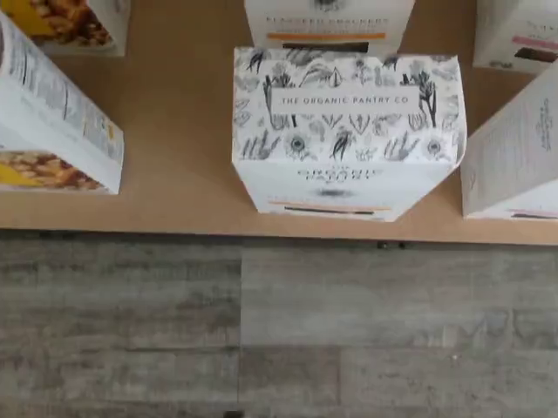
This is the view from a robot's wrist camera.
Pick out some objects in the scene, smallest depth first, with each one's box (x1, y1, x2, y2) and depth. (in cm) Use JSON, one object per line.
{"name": "white patterned cracker box", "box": [232, 48, 466, 221], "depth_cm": 27.7}
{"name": "white yellow food box", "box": [0, 12, 124, 193], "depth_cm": 33.6}
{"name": "white patterned cracker box", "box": [461, 63, 558, 219], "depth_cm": 35.0}
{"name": "white patterned cracker box", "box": [245, 0, 415, 55], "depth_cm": 40.0}
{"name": "white patterned cracker box", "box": [473, 0, 558, 74], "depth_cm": 40.7}
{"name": "white yellow food box", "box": [0, 0, 131, 56], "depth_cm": 43.0}

